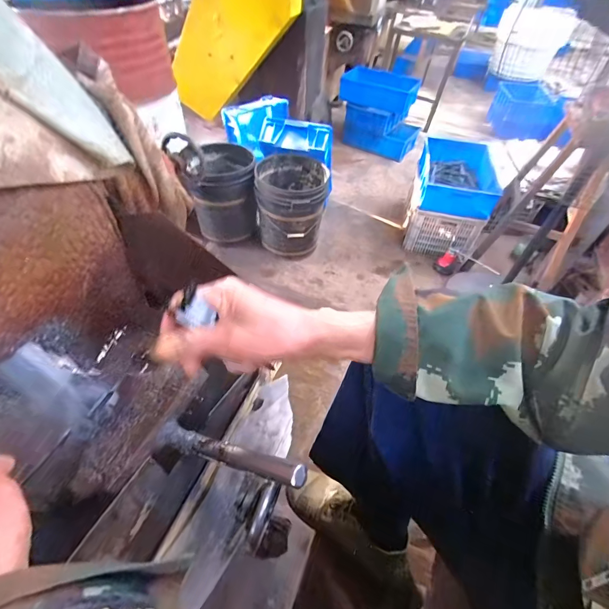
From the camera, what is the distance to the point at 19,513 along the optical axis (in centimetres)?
23.5

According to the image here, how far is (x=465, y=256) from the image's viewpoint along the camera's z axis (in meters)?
1.81

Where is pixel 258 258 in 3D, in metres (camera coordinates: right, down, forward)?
(-0.253, -0.251, 1.847)

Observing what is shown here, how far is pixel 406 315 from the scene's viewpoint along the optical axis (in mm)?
294

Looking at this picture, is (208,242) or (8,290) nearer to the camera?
(8,290)

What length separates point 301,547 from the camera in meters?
1.03

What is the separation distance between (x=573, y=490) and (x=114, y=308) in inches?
25.46

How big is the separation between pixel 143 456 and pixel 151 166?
1.572 feet

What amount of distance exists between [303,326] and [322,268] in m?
1.63

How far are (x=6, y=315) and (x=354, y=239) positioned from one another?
1.97m

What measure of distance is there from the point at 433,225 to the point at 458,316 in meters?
1.70

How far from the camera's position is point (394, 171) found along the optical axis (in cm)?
254.7

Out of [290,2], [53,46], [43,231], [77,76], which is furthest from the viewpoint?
[290,2]

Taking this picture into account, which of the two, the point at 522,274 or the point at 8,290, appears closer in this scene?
the point at 8,290

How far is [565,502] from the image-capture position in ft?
1.03

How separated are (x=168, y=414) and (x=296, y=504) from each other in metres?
0.42

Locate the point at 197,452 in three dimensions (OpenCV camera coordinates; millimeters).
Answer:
(-111, 153, 351)

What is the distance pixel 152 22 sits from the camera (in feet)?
4.49

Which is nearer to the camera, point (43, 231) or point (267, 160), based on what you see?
point (43, 231)

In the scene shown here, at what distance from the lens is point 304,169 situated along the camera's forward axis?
5.968 ft

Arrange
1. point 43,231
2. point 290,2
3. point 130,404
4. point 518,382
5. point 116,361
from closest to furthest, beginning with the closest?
point 518,382
point 130,404
point 43,231
point 116,361
point 290,2

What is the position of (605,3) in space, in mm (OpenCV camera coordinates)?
(700, -700, 790)

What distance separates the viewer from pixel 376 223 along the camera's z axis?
7.331 feet
